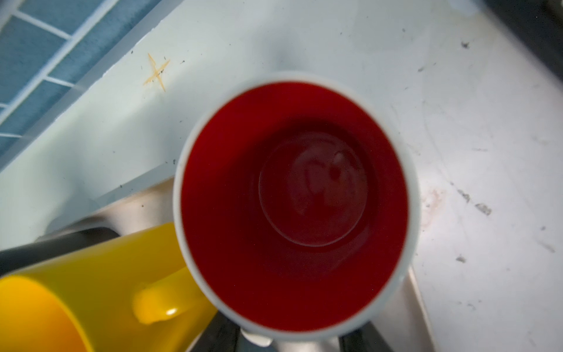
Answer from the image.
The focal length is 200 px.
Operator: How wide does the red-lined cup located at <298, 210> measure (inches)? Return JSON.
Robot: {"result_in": 3.2}
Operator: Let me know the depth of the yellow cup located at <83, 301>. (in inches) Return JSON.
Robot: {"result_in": 3.1}
